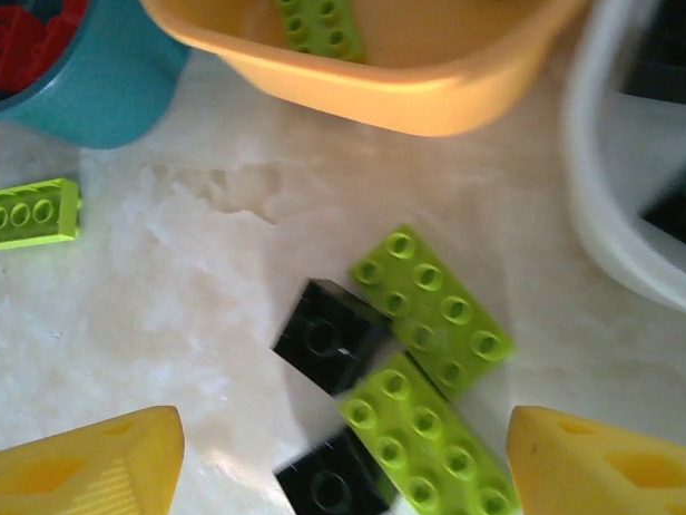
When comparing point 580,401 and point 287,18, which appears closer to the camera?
point 580,401

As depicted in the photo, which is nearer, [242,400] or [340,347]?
[340,347]

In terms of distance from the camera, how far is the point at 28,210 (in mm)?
233

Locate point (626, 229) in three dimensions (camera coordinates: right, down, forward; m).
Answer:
(0.065, -0.007, 0.100)

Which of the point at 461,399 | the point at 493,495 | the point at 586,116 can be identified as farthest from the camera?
the point at 461,399

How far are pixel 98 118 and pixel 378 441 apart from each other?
0.182 metres

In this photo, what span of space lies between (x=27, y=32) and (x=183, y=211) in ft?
0.475

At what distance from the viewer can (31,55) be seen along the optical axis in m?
0.246

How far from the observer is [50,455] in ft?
0.228

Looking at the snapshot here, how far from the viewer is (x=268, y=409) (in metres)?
0.187

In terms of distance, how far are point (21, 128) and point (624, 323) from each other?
33.0 cm

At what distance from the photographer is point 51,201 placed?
23.1 centimetres

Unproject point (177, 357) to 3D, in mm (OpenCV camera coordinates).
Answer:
(-78, 47, 205)

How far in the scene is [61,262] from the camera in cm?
23.6

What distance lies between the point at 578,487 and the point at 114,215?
0.235 metres

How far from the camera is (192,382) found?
20.0 centimetres

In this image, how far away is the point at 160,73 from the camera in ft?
0.686

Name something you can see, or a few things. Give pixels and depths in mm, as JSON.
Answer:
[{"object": "teal tray", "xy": [109, 90], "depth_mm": 188}]
